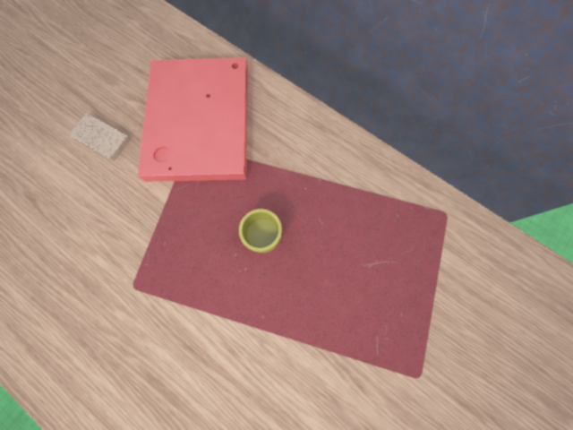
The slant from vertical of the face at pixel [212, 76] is 90°.
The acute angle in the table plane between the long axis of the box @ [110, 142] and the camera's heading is 56°.
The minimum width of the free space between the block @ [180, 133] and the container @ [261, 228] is 5.7 cm.
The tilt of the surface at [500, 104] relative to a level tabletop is 90°.
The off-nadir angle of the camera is 14°.
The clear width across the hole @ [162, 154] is 2.3 cm.
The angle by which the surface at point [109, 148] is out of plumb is 89°.
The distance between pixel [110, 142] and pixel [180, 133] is 10.3 cm.
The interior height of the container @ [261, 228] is 2.9 cm.
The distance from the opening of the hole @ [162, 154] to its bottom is 0.4 cm.
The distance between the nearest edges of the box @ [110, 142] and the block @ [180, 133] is 2.7 cm.
